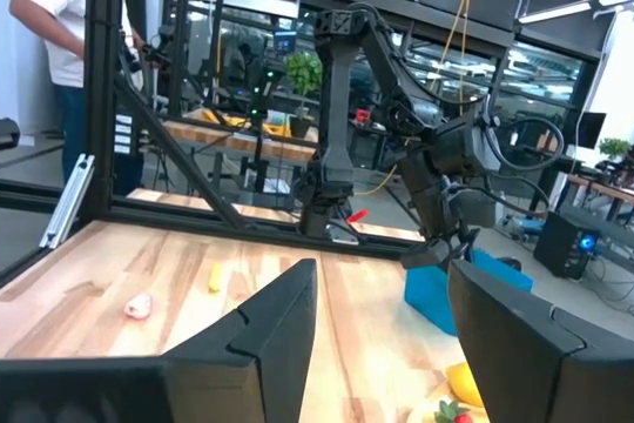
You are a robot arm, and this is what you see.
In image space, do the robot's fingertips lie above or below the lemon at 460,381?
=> above
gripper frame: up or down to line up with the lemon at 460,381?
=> down
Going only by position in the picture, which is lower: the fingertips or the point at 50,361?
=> the point at 50,361
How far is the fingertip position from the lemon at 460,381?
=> approximately 35.1 cm
